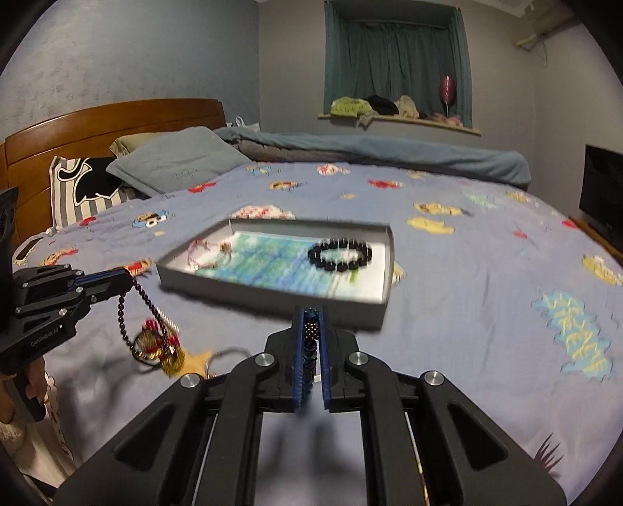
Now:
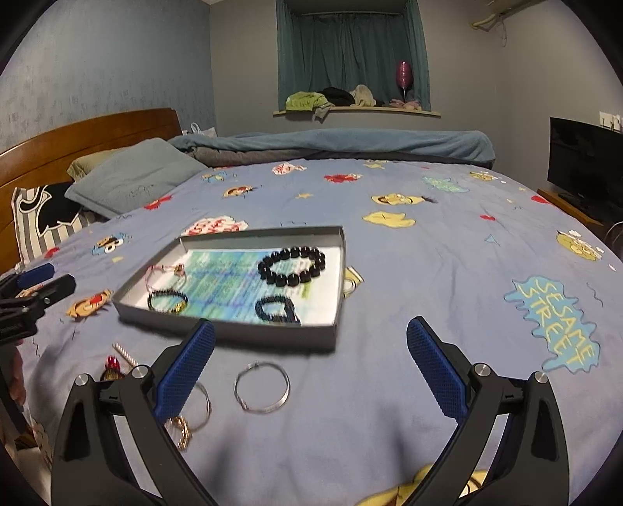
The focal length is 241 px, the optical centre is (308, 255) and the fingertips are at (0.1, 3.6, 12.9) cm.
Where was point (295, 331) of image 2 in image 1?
[348, 307]
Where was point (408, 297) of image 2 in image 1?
[447, 292]
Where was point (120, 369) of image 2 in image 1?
[158, 331]
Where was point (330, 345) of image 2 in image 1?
[376, 325]
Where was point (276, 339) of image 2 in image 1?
[327, 314]
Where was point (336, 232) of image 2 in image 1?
[383, 230]
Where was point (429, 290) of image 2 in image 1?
[465, 289]
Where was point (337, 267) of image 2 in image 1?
[383, 261]
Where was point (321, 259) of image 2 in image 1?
[368, 252]
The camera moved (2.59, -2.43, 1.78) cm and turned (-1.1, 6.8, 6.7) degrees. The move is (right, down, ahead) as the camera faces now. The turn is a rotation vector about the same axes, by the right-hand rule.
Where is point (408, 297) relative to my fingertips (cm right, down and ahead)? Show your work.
In image 1: (447, 292)
Lens distortion: large, but it has little effect on this depth
With the camera's turn undone = (447, 292) rotated by (1.1, -6.8, -6.7) degrees = (414, 271)
Disparity in y = 271 - 297 = -26 px
Pixels from centre = 271 - 255 = 16 px
Depth = (focal length * move down - pixels from centre * move ahead) / disparity = (241 * (-2.43) - 16 * 1.78) / (-26) = (-585.63 - 28.48) / (-26) = -614.11 / (-26) = 23.6 cm
Right of the camera: about 10.6 cm
Down from the camera: about 4.5 cm
Offset = (right, down, depth) - fingertips = (10.6, 4.5, 23.6) - (0.1, 3.6, 12.9) = (10.5, 0.9, 10.7) cm
If I closed now, would that point be between the fingertips? no
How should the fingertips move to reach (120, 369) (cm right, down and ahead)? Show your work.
In image 1: (158, 331)
Lens distortion: too large to triangulate
Estimated depth: about 17.5 cm
Right of the camera: about -20.0 cm
Down from the camera: about 12.1 cm
Offset = (right, down, depth) - fingertips = (-20.0, 12.1, 17.5) - (0.1, 3.6, 12.9) = (-20.1, 8.5, 4.6) cm
If I closed now, would that point be between the fingertips? no
